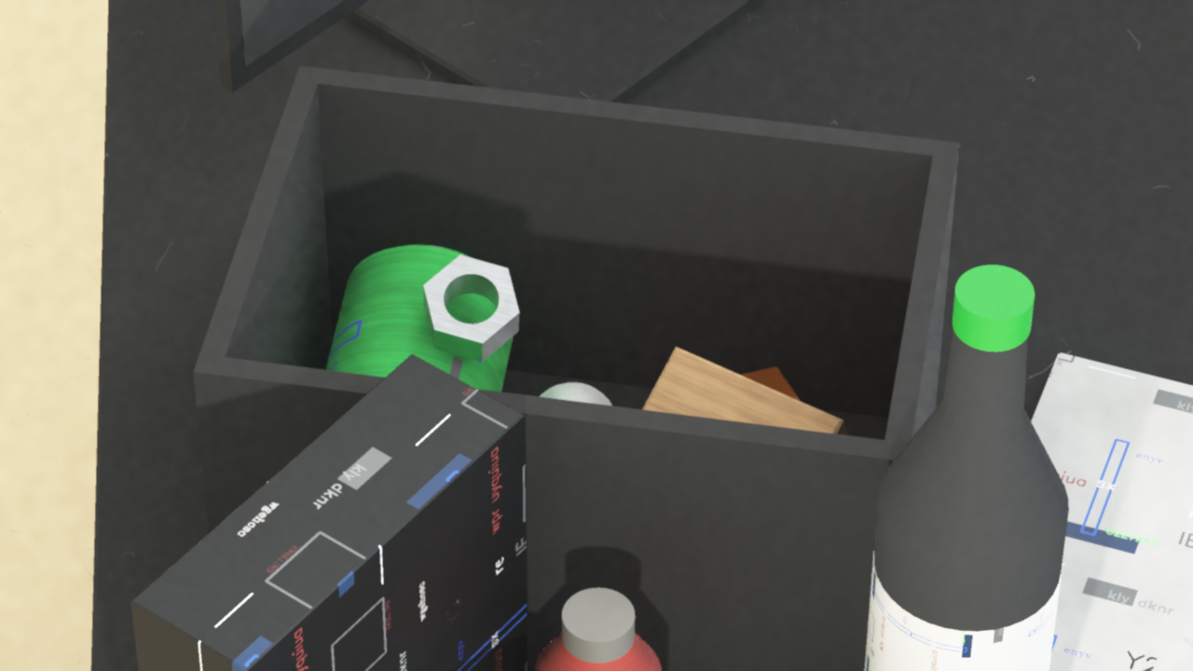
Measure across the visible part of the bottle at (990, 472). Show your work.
Physical size ≈ 6.7 cm
Edge pixels: (890, 464), (1060, 478)
Size in pixels = √((1060 - 890)² + (478 - 464)²) = 171 px
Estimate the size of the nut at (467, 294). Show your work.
Physical size ≈ 4.8 cm
Edge pixels: (458, 257), (484, 360)
Size in pixels = √((484 - 458)² + (360 - 257)²) = 106 px
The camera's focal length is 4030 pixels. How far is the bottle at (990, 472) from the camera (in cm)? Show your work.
Distance = focal length × physical size / size in pixels = 4030 × 6.7 / 171 = 157.9 cm
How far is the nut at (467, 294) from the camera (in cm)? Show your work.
Distance = focal length × physical size / size in pixels = 4030 × 4.8 / 106 = 182.5 cm
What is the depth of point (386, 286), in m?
1.82
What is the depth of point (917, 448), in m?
1.59
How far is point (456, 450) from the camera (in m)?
1.61
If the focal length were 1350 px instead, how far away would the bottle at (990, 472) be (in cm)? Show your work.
Distance = focal length × physical size / size in pixels = 1350 × 6.7 / 171 = 52.9 cm
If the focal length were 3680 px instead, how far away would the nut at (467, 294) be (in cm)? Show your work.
Distance = focal length × physical size / size in pixels = 3680 × 4.8 / 106 = 166.6 cm
